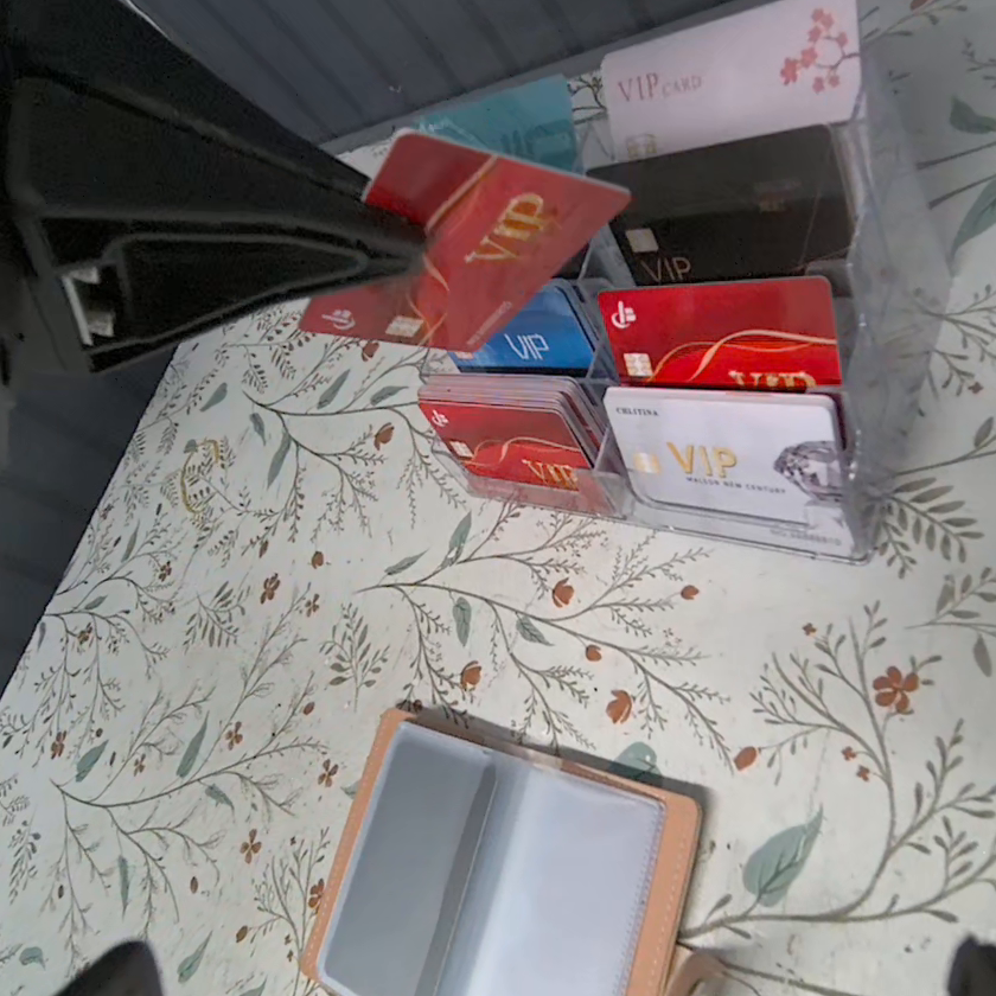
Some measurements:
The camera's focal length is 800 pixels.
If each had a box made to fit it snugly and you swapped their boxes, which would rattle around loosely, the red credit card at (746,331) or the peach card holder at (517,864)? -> the red credit card
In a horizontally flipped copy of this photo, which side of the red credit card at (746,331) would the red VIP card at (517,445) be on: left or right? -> right
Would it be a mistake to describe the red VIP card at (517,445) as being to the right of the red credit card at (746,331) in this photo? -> yes
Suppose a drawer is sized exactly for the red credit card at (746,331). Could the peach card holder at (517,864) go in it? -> no
